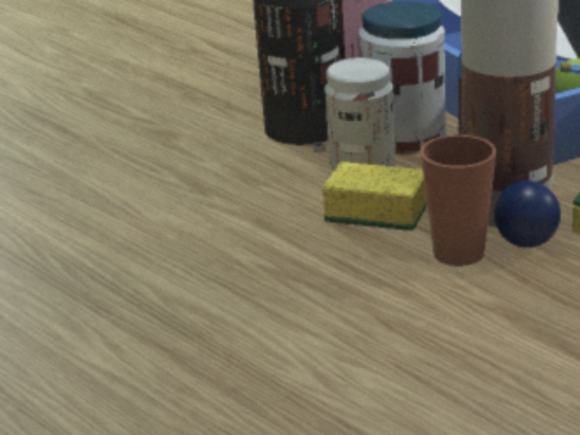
the point at (x=307, y=348) depth estimate = 1.06m
est. distance the ball seen at (x=526, y=214) to the sponge seen at (x=375, y=197) = 0.15m
the point at (x=237, y=58) minus the sponge seen at (x=375, y=197) depth = 0.43m
direct distance the point at (x=307, y=348)–the cup seen at (x=458, y=195) = 0.19m
more distant: the point at (x=367, y=95) or the point at (x=212, y=69) = the point at (x=212, y=69)
extra depth of the point at (x=403, y=14) over the ball seen at (x=526, y=214) = 0.19m
the cup seen at (x=458, y=195) depth estimate = 1.12m
dist the point at (x=237, y=58) to the point at (x=370, y=57) = 0.35m
